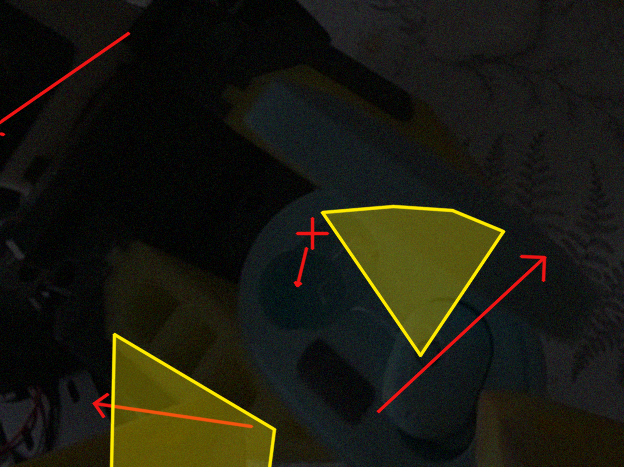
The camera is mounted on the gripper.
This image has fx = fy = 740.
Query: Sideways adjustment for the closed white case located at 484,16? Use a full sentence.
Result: The sideways correction needed to align the end effector with the closed white case located at 484,16 is 0.069 m to the right.
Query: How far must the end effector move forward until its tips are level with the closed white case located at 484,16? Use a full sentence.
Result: Depth-wise, along the approach, the closed white case located at 484,16 lies in front of the fingers by 0.296 m.
